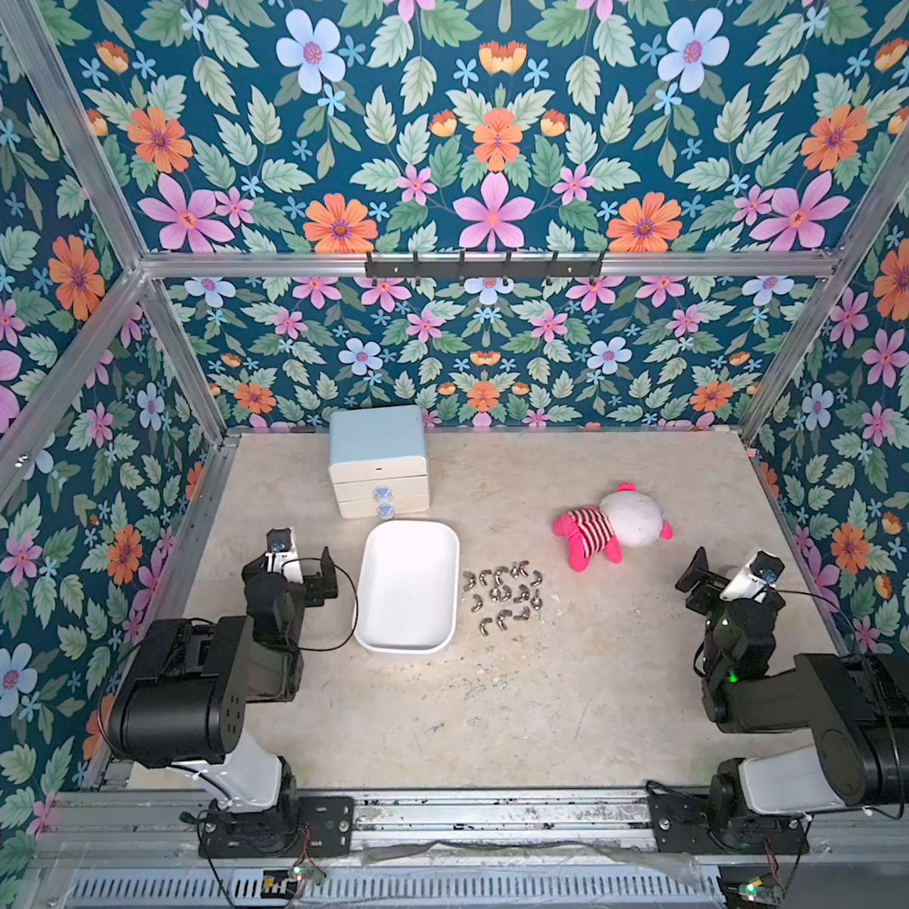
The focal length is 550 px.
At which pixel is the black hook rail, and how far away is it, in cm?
(416, 268), 95.5 cm
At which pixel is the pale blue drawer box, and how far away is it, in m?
(378, 462), 0.991 m
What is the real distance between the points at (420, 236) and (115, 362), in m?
0.55
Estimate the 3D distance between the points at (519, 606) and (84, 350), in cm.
77.7
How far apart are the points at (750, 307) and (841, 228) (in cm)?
17.3
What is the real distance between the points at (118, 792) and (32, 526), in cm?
40.0
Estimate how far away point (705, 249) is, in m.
0.95
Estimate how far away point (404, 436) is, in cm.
100.5
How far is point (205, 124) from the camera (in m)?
0.80
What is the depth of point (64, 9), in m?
0.70
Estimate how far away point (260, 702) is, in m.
0.68
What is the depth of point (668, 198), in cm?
87.8
